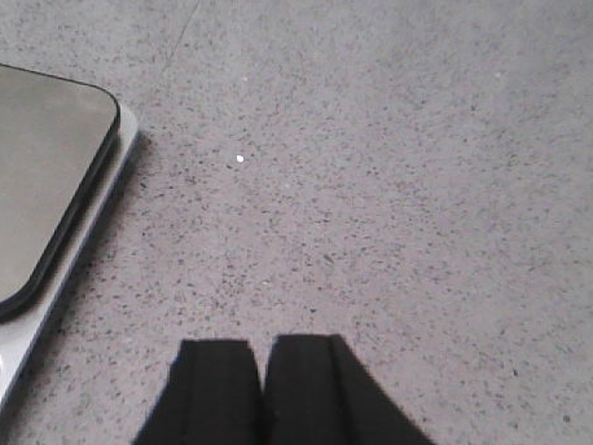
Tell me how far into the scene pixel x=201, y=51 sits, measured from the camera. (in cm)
42.7 centimeters
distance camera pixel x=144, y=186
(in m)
0.339 meters
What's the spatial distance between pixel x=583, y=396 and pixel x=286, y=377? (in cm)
25.1 centimeters
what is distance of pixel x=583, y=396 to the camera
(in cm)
30.5 centimeters
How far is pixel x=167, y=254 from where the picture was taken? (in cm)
31.3 centimeters
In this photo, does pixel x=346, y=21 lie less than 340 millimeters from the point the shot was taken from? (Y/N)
N
